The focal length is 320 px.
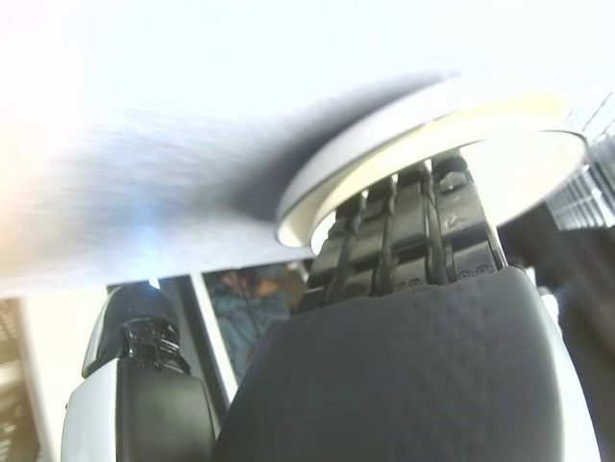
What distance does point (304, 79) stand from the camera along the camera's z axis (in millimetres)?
121

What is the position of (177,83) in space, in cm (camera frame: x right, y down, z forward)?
(-5.0, -5.3, 10.3)

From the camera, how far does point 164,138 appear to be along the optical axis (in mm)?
125

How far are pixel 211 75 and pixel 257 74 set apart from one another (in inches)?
0.60

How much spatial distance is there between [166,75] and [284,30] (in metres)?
0.040

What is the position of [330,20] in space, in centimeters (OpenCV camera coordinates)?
(0.0, -7.2, 10.1)

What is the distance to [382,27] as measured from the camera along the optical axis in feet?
0.363

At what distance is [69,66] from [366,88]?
0.104m

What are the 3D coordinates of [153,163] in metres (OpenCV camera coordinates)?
(-0.076, -0.035, 0.136)

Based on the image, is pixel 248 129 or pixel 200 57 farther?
pixel 248 129

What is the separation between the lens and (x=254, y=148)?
151mm

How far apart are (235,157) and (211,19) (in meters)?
0.070

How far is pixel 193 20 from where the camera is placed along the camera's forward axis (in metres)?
0.086

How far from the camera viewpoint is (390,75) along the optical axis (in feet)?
0.447

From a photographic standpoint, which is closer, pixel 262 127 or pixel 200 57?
pixel 200 57

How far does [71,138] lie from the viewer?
10.9 centimetres

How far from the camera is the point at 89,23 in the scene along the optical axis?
7.7 cm

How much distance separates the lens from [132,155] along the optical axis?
0.128 metres

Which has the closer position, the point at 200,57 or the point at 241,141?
the point at 200,57

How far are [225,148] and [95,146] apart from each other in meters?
0.049

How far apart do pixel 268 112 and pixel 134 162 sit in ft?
0.196
